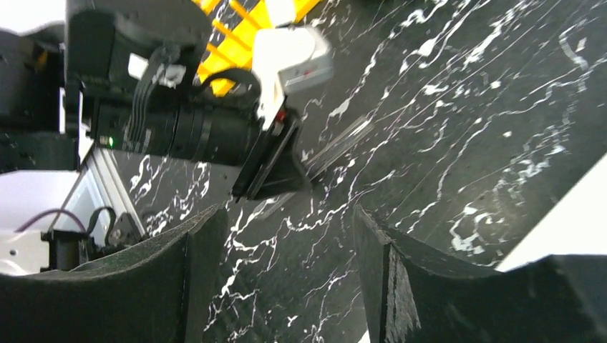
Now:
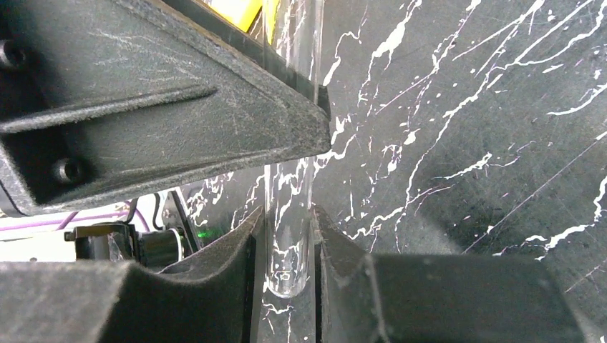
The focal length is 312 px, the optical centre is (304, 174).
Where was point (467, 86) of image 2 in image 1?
[382, 135]
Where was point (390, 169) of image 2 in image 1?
[338, 181]
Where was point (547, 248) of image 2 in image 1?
[420, 215]
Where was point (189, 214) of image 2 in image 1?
[147, 232]
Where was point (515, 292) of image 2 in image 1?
on the gripper
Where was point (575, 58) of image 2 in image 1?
[428, 127]
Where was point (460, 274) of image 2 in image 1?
on the gripper
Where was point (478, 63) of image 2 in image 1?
[387, 125]
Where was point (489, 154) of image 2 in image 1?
[393, 170]
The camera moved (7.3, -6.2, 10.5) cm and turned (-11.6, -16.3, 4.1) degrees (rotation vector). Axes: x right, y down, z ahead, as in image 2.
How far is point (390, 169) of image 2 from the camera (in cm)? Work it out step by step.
Same point in image 1: (338, 181)
Lens distortion: small
Without the rotation = (338, 181) rotated by (11.6, 16.3, -4.1) degrees = (433, 109)
Parallax in y = 109 − 169 = -60 px
Pixels from centre = 109 − 174 = -65 px
Depth = (focal length × move down − pixels from centre × move ahead) ÷ parallax = (312 × (-6.2) − (-65) × 10.5) ÷ (-60) = (-1934.4 − (-682.5)) ÷ (-60) = -1251.9 ÷ (-60) = 20.9 cm
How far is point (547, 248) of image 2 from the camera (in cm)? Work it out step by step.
Same point in image 1: (420, 215)
Lens distortion: small
Without the rotation = (420, 215) rotated by (11.6, 16.3, -4.1) degrees = (537, 139)
Parallax in y = 139 − 248 = -109 px
Pixels from centre = 139 − 174 = -35 px
Depth = (focal length × move down − pixels from centre × move ahead) ÷ parallax = (312 × (-6.2) − (-35) × 10.5) ÷ (-109) = (-1934.4 − (-367.5)) ÷ (-109) = -1566.9 ÷ (-109) = 14.4 cm
